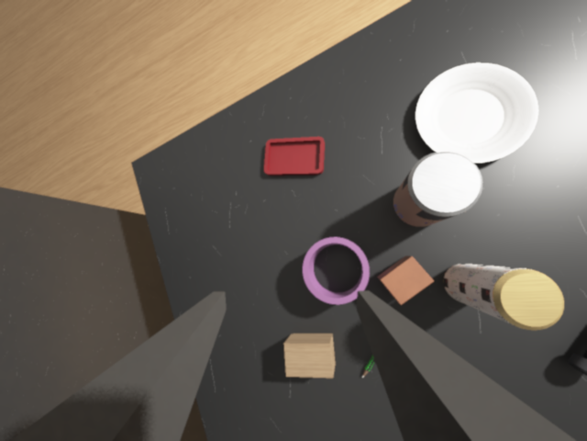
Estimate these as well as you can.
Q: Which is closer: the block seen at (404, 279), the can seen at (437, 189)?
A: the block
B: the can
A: B
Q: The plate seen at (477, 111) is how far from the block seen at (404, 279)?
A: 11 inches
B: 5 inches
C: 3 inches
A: A
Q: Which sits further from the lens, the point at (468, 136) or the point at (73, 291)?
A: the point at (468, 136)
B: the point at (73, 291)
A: B
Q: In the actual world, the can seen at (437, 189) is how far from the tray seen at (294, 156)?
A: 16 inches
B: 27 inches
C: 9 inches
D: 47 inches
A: C
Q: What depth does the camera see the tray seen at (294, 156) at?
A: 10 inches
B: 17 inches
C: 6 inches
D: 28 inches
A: B
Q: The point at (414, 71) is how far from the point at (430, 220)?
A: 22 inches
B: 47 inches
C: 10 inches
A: C
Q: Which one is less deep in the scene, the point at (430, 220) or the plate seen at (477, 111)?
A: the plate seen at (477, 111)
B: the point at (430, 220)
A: B
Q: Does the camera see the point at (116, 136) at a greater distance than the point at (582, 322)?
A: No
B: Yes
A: B
